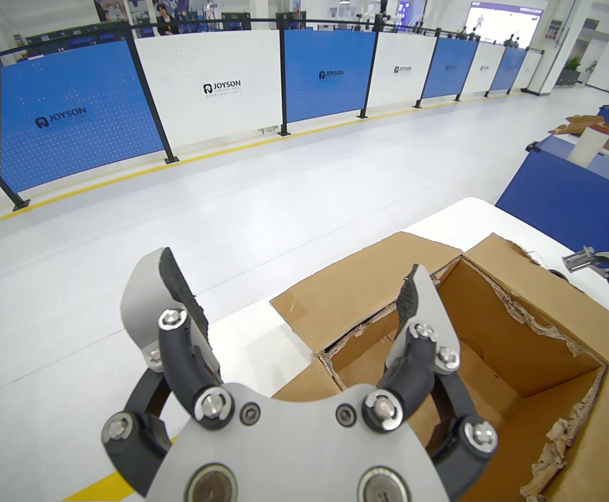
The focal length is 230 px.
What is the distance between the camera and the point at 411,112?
3.721m

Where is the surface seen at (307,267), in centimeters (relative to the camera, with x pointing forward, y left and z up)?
(142.9, -7.2, -7.8)

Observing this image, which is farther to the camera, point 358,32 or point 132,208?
point 358,32

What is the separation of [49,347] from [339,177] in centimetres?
236.7

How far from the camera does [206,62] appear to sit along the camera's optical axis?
2028 mm

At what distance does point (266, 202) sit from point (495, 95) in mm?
6667

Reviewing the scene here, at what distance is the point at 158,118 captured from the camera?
208.2 cm

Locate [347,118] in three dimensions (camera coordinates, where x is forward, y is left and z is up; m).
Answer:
(3.420, -0.786, 2.102)

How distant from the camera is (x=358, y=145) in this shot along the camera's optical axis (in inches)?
106.70

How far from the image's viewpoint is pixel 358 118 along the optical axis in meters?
3.437

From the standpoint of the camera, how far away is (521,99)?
4.935m

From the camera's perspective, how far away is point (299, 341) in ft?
1.392

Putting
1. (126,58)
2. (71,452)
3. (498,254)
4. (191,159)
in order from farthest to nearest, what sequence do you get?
(191,159) > (126,58) > (71,452) > (498,254)

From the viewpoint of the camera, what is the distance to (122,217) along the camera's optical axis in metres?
1.735

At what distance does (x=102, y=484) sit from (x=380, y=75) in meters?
4.725

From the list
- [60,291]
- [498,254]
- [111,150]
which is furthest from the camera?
[111,150]

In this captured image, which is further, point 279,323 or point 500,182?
point 500,182

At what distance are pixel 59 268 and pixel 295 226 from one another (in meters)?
1.596

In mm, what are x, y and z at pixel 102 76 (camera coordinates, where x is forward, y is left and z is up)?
(1695, 1579, 1465)

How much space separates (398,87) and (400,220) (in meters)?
3.123

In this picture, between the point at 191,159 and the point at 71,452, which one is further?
the point at 191,159

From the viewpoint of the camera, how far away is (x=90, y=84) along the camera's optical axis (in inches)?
66.23

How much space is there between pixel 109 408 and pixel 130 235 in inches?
44.97
